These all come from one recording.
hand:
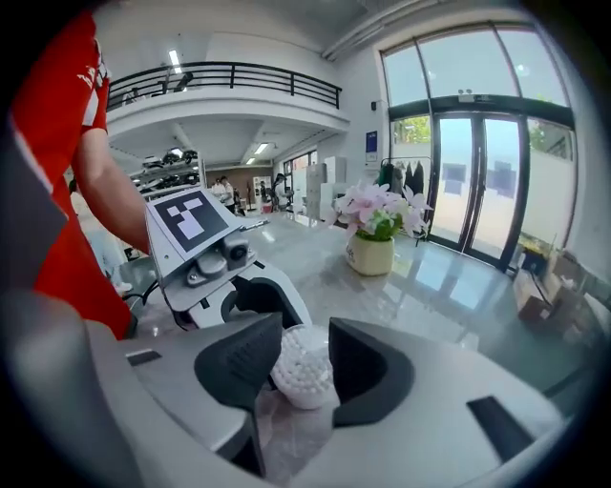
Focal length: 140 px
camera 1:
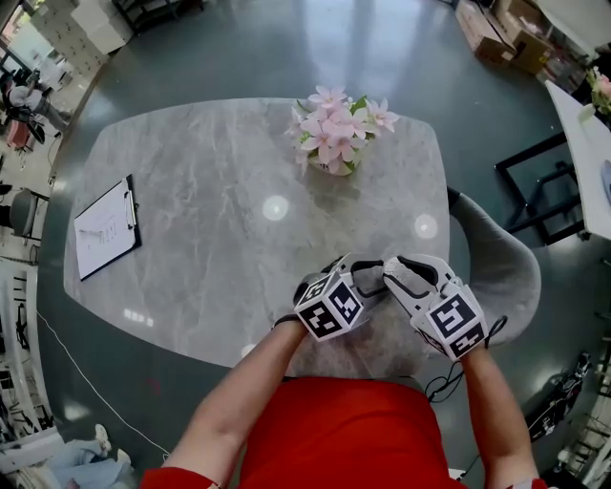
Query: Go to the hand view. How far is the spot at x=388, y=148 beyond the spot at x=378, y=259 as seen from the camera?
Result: about 2.01 meters
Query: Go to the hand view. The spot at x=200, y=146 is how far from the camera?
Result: about 3.15 meters
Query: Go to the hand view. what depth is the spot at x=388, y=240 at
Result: about 0.27 meters
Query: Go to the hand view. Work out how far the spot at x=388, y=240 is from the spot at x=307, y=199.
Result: about 4.12 meters
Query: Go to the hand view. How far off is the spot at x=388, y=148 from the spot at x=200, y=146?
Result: about 4.85 meters
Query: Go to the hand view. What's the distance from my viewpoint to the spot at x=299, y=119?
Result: about 2.29 meters
